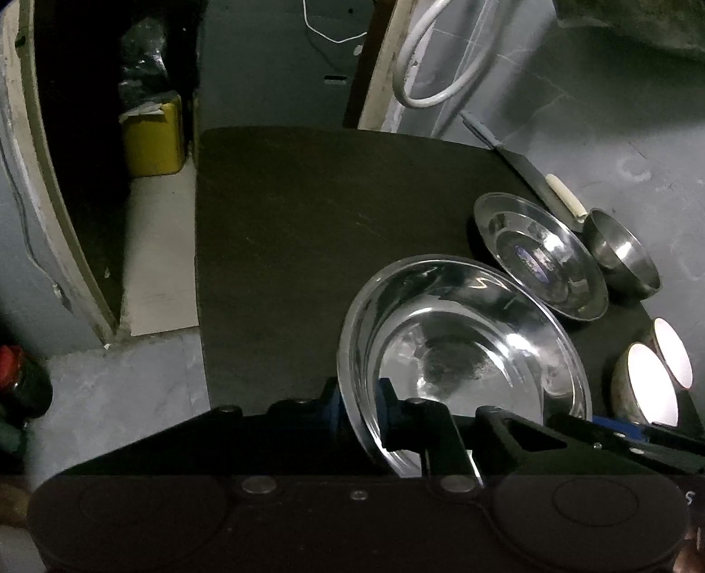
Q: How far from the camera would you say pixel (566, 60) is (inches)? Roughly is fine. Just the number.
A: 14
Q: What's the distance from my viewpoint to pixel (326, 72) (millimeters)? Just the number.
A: 856
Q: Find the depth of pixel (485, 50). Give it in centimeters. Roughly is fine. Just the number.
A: 48
